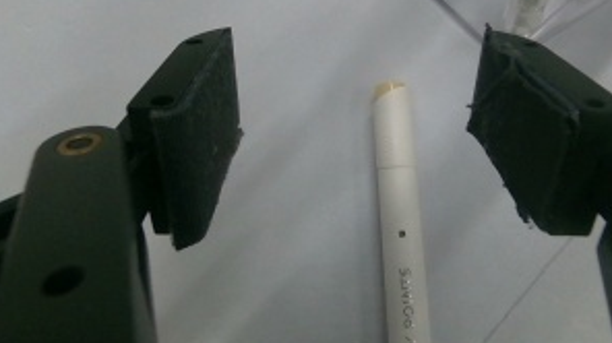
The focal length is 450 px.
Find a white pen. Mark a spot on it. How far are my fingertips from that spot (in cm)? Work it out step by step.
Where the fingertips would meet: pixel (346, 86), depth ≈ 10.8 cm
White pen: pixel (400, 207), depth ≈ 14.2 cm
Forward = object depth - fingertip depth = 14.2 - 10.8 = 3.4 cm
Right of the fingertips ≈ 1.9 cm
Down from the fingertips ≈ 3.7 cm
Distance = sqrt(forward^2 + right^2 + down^2) = sqrt(3.4^2 + 1.9^2 + 3.7^2) = 5.4 cm
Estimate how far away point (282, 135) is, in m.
0.152
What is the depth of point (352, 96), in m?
0.156
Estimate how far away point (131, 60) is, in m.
0.154
